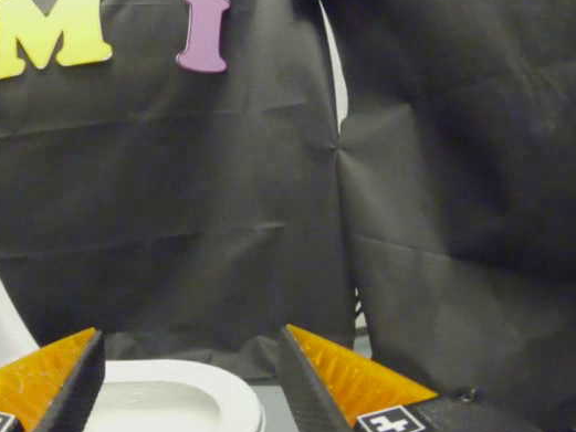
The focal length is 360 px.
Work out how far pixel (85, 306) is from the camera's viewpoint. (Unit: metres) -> It's roughly 0.962m from the lens.
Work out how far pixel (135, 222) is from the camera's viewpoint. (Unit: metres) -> It's roughly 0.968m from the lens.
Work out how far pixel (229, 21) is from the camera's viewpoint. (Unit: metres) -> It's roughly 0.916m from the lens.
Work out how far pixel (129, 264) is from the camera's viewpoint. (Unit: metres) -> It's roughly 0.992m from the lens.
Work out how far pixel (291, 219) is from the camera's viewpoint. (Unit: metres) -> It's roughly 1.066m from the lens.
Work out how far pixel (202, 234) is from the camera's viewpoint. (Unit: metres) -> It's roughly 1.061m from the lens.
